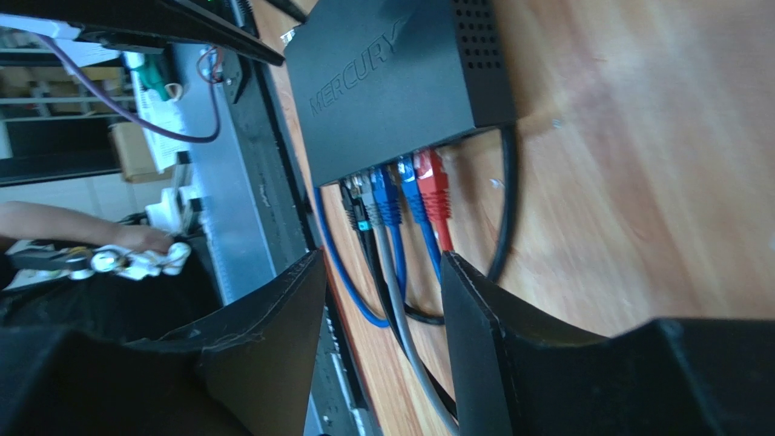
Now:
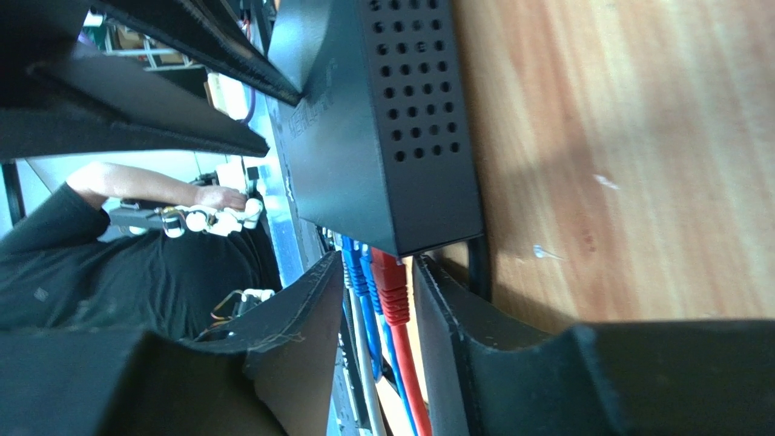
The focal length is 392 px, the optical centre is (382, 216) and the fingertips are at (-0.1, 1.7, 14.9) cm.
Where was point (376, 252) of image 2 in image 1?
[426, 159]
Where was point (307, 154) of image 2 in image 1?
[342, 119]
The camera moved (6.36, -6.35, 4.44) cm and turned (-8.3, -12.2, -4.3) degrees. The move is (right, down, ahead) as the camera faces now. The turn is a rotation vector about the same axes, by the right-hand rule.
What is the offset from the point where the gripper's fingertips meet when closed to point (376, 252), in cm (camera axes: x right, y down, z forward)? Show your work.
In image 1: (426, 159)
Lens distortion: small
Corrected for the turn = (426, 159) rotated by (8.3, 12.2, 4.3) degrees = (524, 102)
Disparity in y = 102 - 252 = -150 px
Pixels from centre = 102 - 216 = -114 px
Depth = (focal length * move down - pixels from centre * move ahead) / disparity = (392 * (-6.35) - (-114) * 4.44) / (-150) = (-2489.2 - (-506.16)) / (-150) = -1983.04 / (-150) = 13.2 cm
Right of the camera = (x - centre x) * depth / focal length = (376 - 382) * 13.2 / 392 = -0.2 cm
Down from the camera = (y - centre y) * depth / focal length = (252 - 216) * 13.2 / 392 = 1.2 cm
Offset = (right, down, depth) - fingertips = (-0.2, 1.2, 13.2) - (-0.1, 1.7, 14.9) = (-0.1, -0.5, -1.7) cm
Would closing now pinch that exact spot? maybe
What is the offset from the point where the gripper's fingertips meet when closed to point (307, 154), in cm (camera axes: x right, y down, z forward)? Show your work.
In image 1: (342, 119)
Lens distortion: small
Corrected for the turn = (342, 119) rotated by (8.3, 12.2, 4.3) degrees = (436, 56)
Disparity in x = 436 - 307 = 129 px
Pixels from centre = 436 - 382 = 54 px
Depth = (focal length * move right - pixels from centre * move ahead) / disparity = (392 * 6.36 - 54 * 4.44) / 129 = (2493.12 - 239.76) / 129 = 2253.36 / 129 = 17.5 cm
Right of the camera = (x - centre x) * depth / focal length = (307 - 382) * 17.5 / 392 = -3.3 cm
Down from the camera = (y - centre y) * depth / focal length = (154 - 216) * 17.5 / 392 = -2.8 cm
Offset = (right, down, depth) - fingertips = (-3.3, -2.8, 17.5) - (-0.1, 1.7, 14.9) = (-3.2, -4.5, 2.6) cm
Would closing now pinch that exact spot? no
